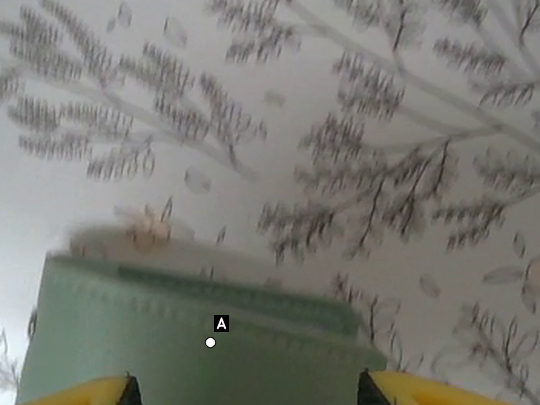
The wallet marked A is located 3 centimeters from the end effector's fingertips.
